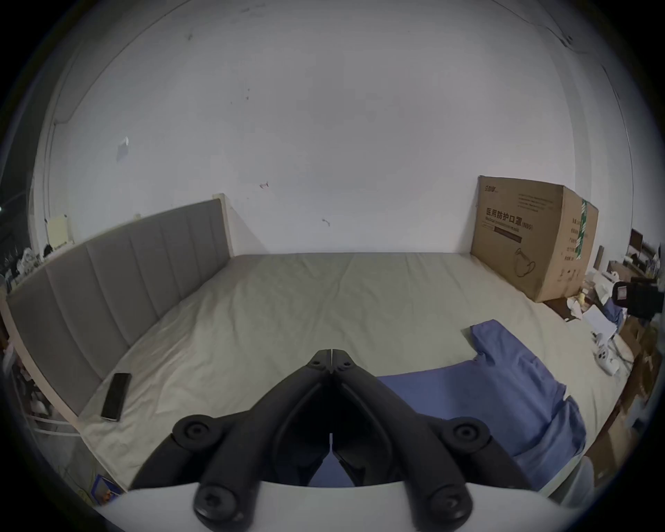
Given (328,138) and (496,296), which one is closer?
(496,296)

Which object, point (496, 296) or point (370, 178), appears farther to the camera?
point (370, 178)

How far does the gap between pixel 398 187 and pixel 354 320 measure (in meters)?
0.77

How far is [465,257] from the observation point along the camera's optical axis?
992 millimetres

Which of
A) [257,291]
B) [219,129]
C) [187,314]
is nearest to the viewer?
[187,314]

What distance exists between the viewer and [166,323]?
490mm

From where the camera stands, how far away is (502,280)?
71.2 centimetres

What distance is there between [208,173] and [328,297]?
1012mm

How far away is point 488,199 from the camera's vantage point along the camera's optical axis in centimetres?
84.6

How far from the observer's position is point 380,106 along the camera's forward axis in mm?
780

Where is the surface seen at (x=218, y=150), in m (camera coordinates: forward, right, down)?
(0.876, -0.659, -0.671)

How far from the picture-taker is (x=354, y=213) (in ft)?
3.37

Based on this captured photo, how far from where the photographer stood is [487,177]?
819mm

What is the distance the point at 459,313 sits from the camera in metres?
0.53

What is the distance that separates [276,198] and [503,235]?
122.4 cm

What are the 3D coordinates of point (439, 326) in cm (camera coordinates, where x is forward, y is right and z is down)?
(49.1, 30.1, 16.9)

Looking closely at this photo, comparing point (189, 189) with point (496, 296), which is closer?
point (496, 296)

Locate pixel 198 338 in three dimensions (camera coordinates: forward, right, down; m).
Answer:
(0.447, -0.377, 0.202)

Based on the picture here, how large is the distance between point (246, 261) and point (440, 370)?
0.98 metres

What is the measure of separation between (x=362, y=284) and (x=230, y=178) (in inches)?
36.11

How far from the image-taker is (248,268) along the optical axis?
35.55 inches

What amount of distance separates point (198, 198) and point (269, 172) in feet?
1.65

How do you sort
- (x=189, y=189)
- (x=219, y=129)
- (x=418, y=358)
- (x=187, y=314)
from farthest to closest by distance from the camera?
1. (x=189, y=189)
2. (x=219, y=129)
3. (x=187, y=314)
4. (x=418, y=358)
